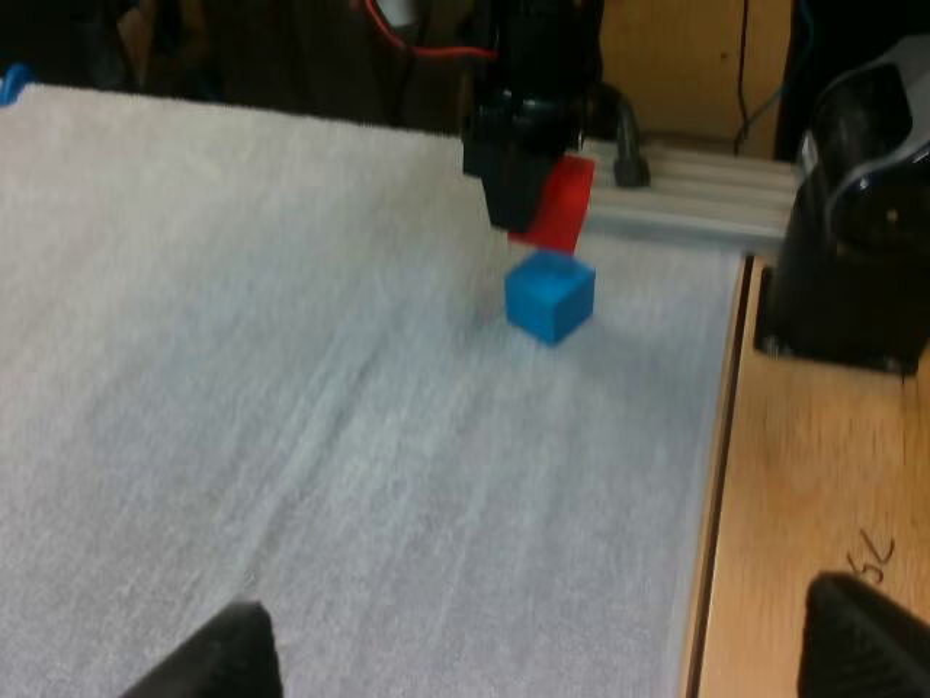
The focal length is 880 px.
<question>How wide should I open the fingers to get around the blue cube at x=550, y=290? Reply in plain English.</question>
<answer>Somewhere near 5.4 cm.</answer>
